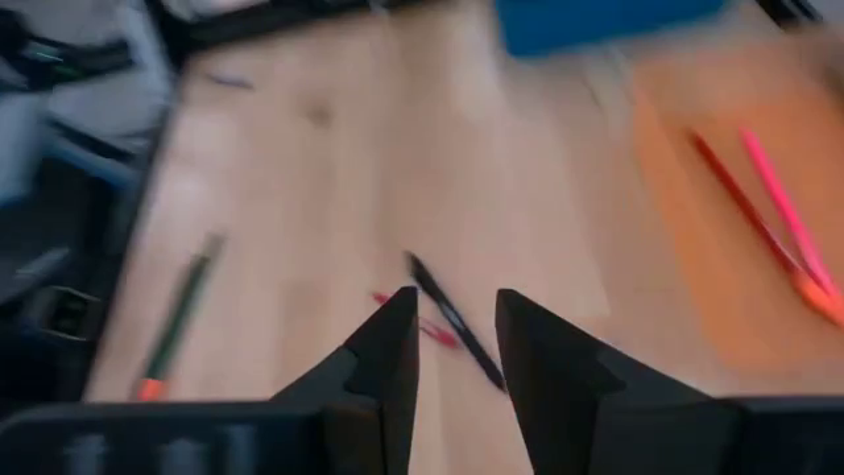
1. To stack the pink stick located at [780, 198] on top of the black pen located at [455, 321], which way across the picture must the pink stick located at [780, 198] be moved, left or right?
left
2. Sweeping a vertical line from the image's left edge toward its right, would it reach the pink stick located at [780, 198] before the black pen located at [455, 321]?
no
